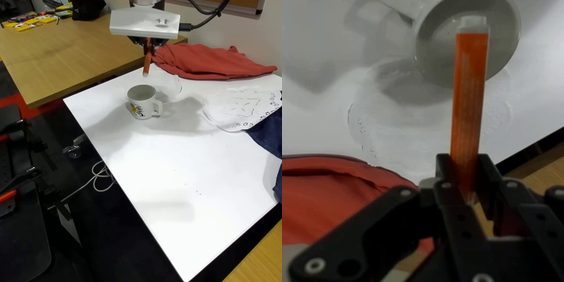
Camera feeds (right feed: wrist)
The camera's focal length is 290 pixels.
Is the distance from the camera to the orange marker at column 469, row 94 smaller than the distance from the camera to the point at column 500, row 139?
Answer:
yes
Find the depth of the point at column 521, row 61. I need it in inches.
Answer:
around 15.2 in
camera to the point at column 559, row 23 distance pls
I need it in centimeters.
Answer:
around 35.5 cm
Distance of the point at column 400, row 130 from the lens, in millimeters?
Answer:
around 441 mm
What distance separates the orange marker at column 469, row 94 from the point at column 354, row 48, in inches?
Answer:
around 9.1 in
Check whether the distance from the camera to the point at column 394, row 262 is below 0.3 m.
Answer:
yes
